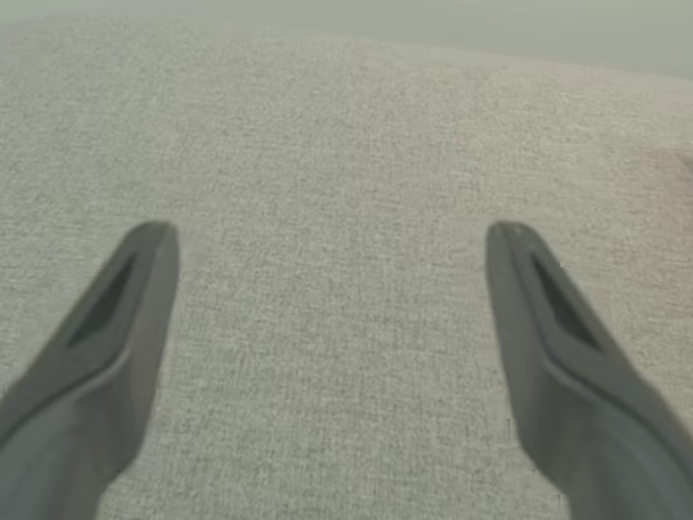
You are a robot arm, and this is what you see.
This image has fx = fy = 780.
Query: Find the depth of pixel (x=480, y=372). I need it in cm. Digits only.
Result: 26
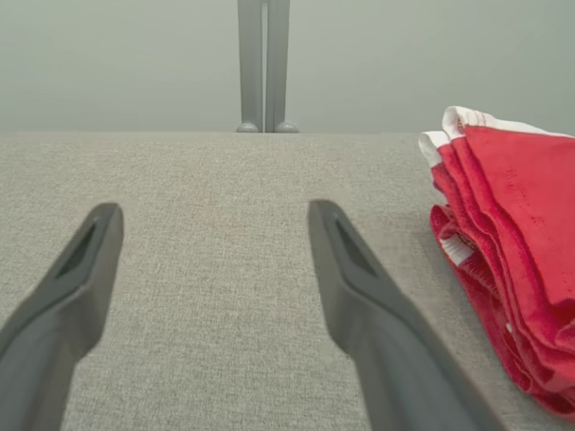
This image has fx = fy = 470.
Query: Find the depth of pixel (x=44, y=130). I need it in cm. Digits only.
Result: 79
